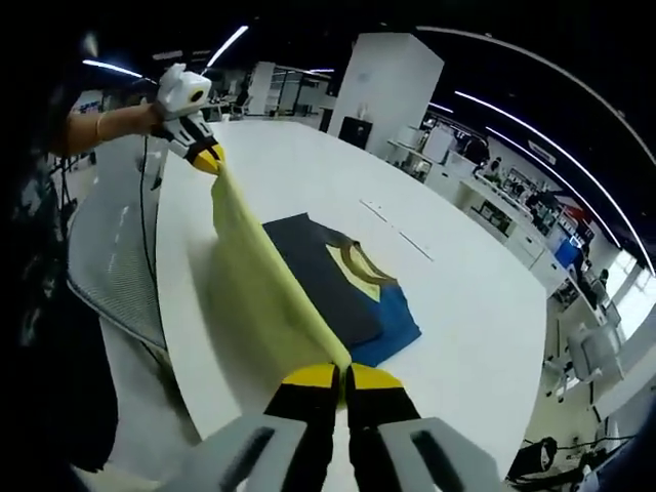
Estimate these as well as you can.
* **nearer of the folded garment at (338,282) and point (250,127):** folded garment at (338,282)
* **range to point (206,139) (metres):** 0.244
* **nearest to cam (point (373,79)|point (375,167)):** point (375,167)
* **farther from viewpoint point (347,93) vs point (452,246):** point (347,93)
* **viewer distance to point (383,377) (metres):** 0.093
* **d(point (452,246), the folded garment at (338,282)) (metres):** 0.432
